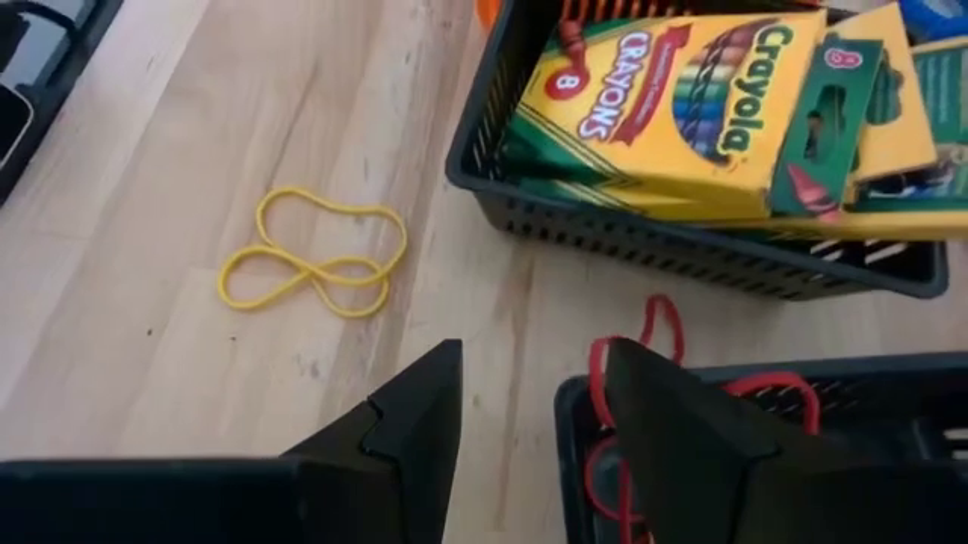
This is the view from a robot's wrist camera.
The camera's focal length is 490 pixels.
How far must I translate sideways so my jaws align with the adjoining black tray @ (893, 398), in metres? right: 0.122 metres
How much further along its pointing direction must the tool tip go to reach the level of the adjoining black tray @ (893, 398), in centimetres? 3.8 centimetres
